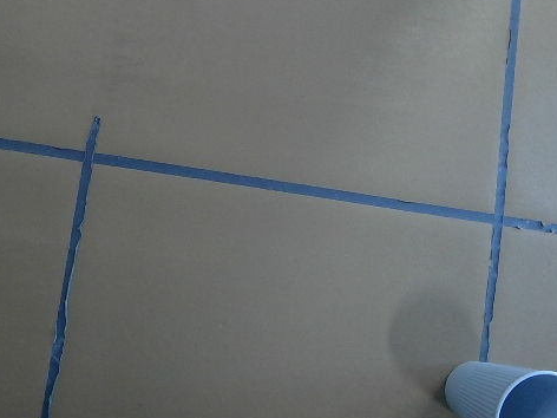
> The point at (319, 53) — depth? A rough figure will do. Reply in plain English.
The estimated depth of the point at (319, 53) from the camera is 54 centimeters.
> Tell me the distance from the camera to the point at (71, 299). A rough figure will do. Reply in plain English.
From the lens, the point at (71, 299) is about 48 centimeters away.
> More than 90 centimeters between the camera and the point at (414, 332)? True or false?
false
> Depth estimate for the point at (170, 325), please. A rough figure will do. Reply in plain English.
The point at (170, 325) is at a depth of 49 centimeters.
